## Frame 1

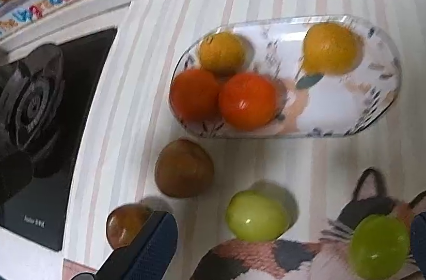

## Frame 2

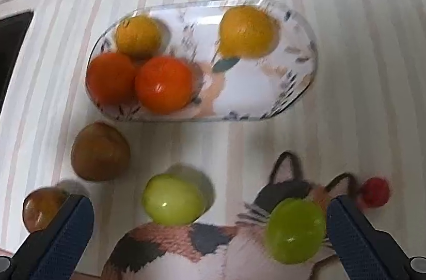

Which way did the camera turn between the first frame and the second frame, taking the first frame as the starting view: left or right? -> Right
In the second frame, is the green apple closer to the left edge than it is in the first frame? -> Yes
